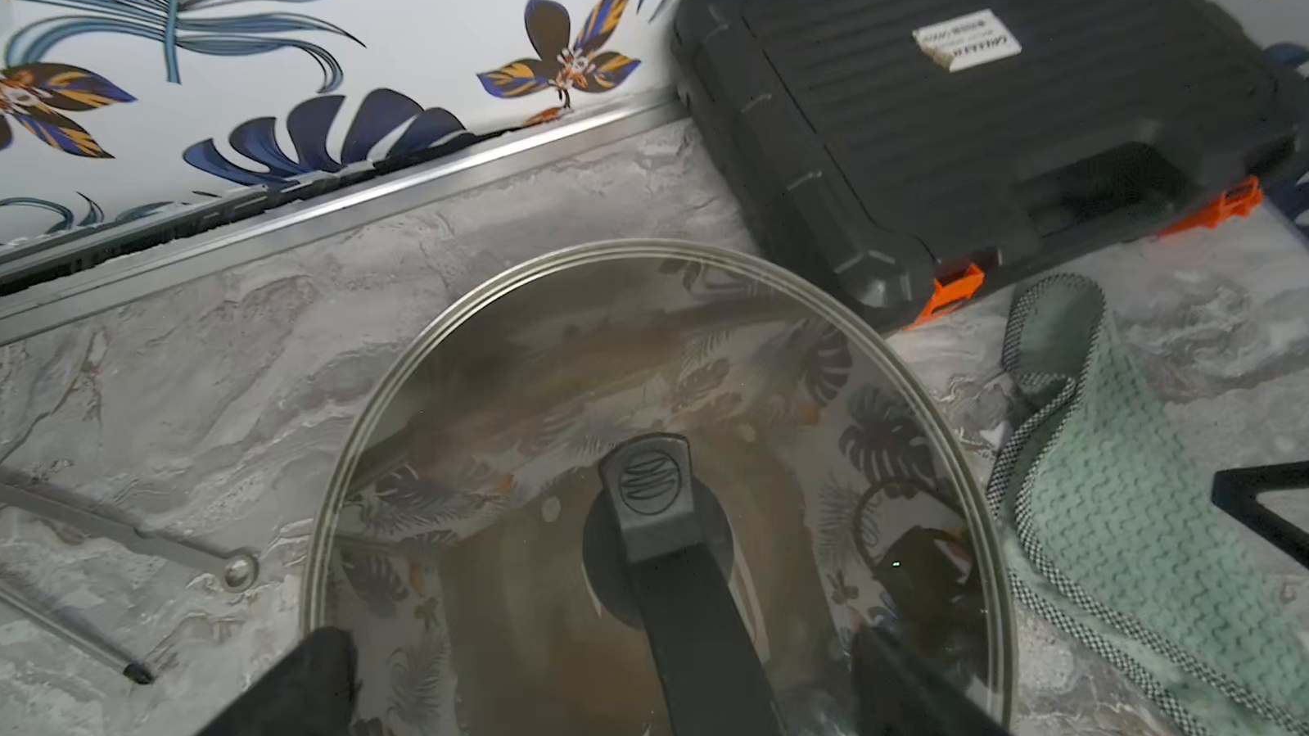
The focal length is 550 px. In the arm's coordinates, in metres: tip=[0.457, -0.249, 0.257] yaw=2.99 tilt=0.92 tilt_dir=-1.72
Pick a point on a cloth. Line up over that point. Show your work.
Cloth: at (1130, 566)
Going straight down, the gripper lands at: (603, 642)
Gap right in the image ≈ 0.306 m
Gap up in the image ≈ 0.037 m
Image right, in the arm's axes = (cos(yaw), sin(yaw)) = (cos(2.99), sin(2.99)) = (-0.989, 0.151)
Image up, in the arm's axes = (-sin(yaw), cos(yaw)) = (-0.151, -0.989)
Move = gap right × image right + gap up × image up = 0.306 × (-0.989, 0.151) + 0.037 × (-0.151, -0.989) = (-0.308, 0.010) m
Target = tip + move = (0.457, -0.249) + (-0.308, 0.010) = (0.149, -0.239) m
Distance to move = √((-0.308)² + 0.010²) = 0.308 m
Lined up before moving (within 0.02 m)? 0.308 ≥ 0.02, so no
